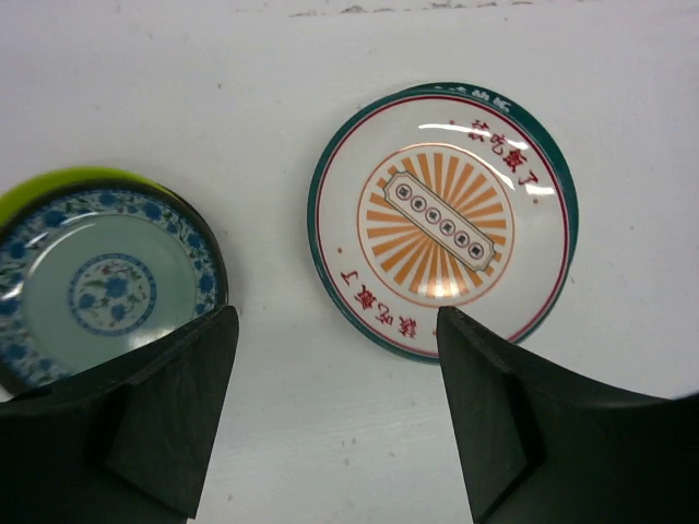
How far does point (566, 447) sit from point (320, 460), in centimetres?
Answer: about 27.6cm
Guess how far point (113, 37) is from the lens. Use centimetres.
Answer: about 30.2cm
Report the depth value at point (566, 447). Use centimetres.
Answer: about 6.1cm
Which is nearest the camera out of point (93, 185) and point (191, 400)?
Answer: point (191, 400)
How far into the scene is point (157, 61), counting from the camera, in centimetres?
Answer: about 30.6cm
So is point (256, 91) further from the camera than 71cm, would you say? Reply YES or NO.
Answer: NO
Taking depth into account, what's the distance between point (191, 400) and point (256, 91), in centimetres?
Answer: about 26.5cm
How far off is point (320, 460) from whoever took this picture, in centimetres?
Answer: about 30.6cm
